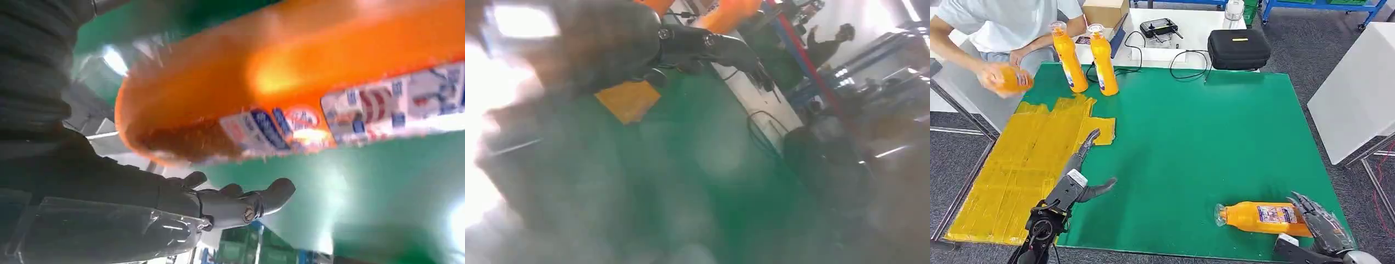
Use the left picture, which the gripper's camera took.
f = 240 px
### Depth estimate for the spot at (401, 197), please. Use cm.
26.0 cm.

### How far away does the spot at (393, 235) sit from the point where this was shot, in cm?
38.7 cm.

### how far is the spot at (401, 197) from the spot at (393, 235) in real life
Use cm.
17.7 cm.

